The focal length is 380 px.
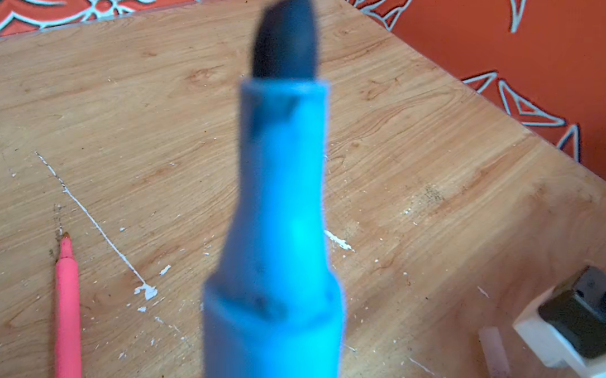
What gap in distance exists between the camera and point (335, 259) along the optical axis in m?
0.348

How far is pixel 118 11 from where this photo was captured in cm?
52.0

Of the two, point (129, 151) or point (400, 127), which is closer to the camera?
point (129, 151)

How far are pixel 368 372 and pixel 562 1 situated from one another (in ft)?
1.815

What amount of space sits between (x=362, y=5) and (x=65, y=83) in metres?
0.586

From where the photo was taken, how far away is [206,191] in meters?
0.353

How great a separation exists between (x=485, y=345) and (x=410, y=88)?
1.133 feet

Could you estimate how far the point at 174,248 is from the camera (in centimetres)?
30.7

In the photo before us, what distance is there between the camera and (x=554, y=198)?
49.0 cm

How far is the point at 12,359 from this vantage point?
0.225m

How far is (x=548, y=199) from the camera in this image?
1.591ft

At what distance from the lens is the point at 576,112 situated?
1.997ft

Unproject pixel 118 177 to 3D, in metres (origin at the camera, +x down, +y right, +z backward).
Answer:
(-0.011, -0.174, -0.333)

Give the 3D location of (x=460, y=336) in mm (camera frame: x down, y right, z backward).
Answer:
(115, 128, -336)

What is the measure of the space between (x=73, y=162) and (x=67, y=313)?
14.7 centimetres

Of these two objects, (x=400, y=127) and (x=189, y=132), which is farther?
(x=400, y=127)

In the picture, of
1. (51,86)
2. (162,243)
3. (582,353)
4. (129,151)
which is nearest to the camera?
(582,353)

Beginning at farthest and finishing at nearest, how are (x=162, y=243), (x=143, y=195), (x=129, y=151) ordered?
(x=129, y=151) > (x=143, y=195) > (x=162, y=243)

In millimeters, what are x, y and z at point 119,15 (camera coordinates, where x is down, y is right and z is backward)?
(-239, -270, -518)

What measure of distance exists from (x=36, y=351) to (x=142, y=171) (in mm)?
166

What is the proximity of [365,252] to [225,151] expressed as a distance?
169mm

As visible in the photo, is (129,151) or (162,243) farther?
(129,151)

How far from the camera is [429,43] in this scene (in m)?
0.712
